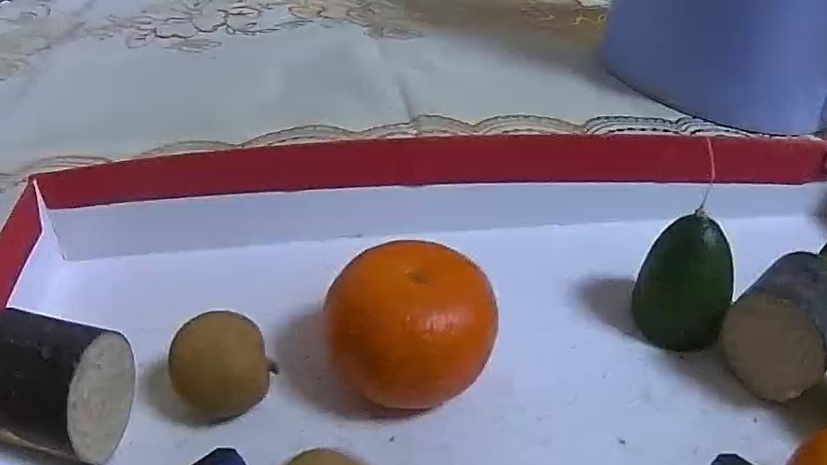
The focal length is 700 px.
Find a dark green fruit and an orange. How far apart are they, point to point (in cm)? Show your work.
Dark green fruit: pixel (682, 292), depth ≈ 19.5 cm
Orange: pixel (407, 312), depth ≈ 16.2 cm
Difference across the image ≈ 7.6 cm
Depth difference = 19.5 - 16.2 = 3.3 cm
Total distance = sqrt(difference across the image^2 + depth difference^2) = sqrt(7.6^2 + 3.3^2) = 8.3 cm
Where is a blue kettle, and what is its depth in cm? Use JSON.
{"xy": [743, 15], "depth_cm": 31.0}
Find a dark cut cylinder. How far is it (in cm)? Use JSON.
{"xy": [51, 384], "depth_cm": 13.2}
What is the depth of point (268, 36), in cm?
37.6
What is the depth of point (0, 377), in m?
0.133
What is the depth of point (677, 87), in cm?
34.7
